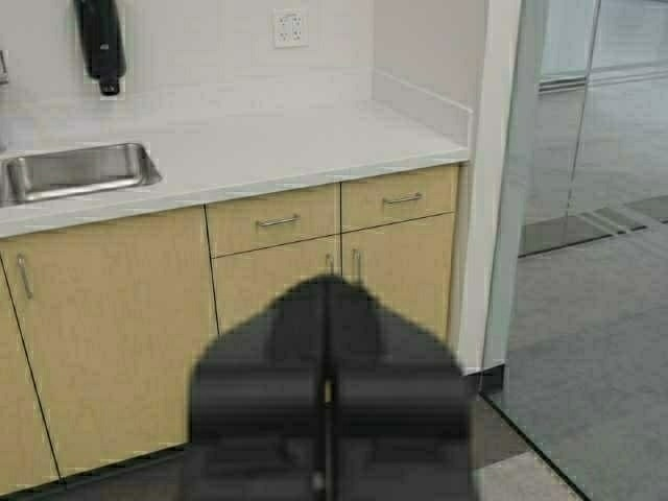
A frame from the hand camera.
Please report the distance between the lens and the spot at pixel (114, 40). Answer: That's 5.6 feet.
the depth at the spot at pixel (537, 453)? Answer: That's 6.0 feet.
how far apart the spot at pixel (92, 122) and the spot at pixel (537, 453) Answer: Approximately 4.8 feet.
